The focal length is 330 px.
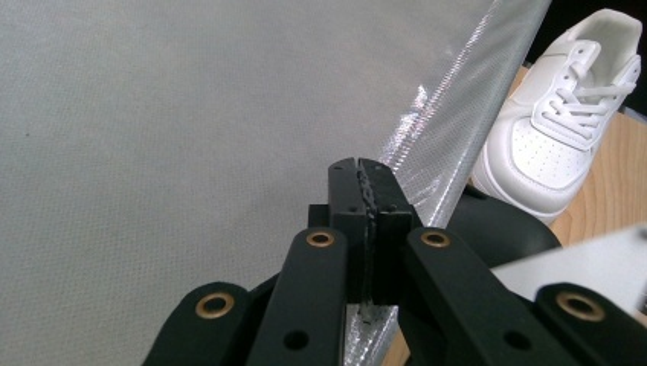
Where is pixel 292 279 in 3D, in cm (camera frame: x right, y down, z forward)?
(-0.6, 1.9, 6.4)

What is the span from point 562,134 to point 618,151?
6.40 inches

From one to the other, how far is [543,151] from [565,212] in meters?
0.088

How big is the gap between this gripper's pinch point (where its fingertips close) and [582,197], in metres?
0.370

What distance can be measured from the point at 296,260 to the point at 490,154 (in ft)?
1.023

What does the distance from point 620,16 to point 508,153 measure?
9.26 inches

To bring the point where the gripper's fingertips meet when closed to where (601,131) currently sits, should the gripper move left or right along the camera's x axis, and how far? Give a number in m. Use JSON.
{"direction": "right", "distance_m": 0.262}

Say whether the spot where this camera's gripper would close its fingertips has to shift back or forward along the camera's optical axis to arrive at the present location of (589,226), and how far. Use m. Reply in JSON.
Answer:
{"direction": "forward", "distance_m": 0.231}

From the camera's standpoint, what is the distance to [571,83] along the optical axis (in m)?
0.324

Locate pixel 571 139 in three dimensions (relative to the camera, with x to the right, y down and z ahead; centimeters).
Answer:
(23.3, -4.1, 30.9)

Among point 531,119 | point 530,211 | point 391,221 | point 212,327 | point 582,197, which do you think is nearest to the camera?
point 212,327

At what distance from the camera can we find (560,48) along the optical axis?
1.185 ft

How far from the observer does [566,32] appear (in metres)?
0.385

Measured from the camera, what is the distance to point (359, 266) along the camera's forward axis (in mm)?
86

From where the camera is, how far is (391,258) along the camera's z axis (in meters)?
0.087

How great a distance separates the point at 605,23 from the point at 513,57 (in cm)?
33.9

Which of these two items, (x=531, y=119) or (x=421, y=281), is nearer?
(x=421, y=281)

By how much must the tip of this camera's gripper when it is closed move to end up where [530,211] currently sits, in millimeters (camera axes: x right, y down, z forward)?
(178, 24, 187)

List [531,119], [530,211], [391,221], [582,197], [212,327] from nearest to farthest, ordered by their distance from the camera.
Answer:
1. [212,327]
2. [391,221]
3. [530,211]
4. [531,119]
5. [582,197]

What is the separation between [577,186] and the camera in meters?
0.307

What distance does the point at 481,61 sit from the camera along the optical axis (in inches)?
6.29

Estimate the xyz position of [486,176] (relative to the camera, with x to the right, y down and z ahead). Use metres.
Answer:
(0.159, -0.007, 0.323)

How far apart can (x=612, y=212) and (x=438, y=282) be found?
413 mm

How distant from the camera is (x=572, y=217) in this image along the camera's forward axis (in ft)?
1.135

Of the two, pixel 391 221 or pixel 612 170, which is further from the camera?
pixel 612 170

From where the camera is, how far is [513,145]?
1.038 ft

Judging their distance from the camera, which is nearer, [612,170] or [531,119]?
[531,119]
